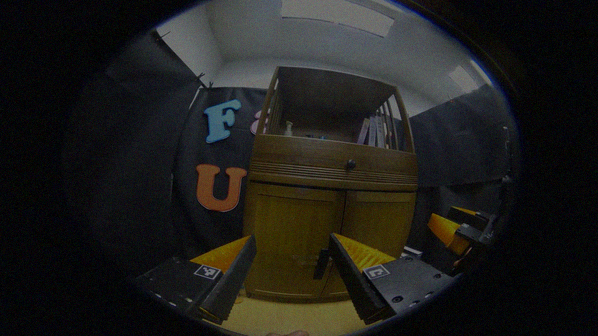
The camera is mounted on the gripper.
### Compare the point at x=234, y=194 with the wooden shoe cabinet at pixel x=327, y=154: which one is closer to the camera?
The wooden shoe cabinet at pixel x=327, y=154.

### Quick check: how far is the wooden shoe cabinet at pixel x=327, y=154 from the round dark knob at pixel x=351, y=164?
70mm.

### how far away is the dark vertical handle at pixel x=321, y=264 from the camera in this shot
365mm.

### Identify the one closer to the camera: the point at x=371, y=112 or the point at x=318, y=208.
The point at x=318, y=208.

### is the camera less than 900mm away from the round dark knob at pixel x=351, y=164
Yes.

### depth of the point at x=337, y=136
848mm.

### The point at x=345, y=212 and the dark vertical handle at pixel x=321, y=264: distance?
205mm.

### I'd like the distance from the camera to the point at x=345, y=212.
372mm.

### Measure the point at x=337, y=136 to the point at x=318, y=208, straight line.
611mm.

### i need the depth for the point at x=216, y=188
735mm.

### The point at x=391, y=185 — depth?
378mm.

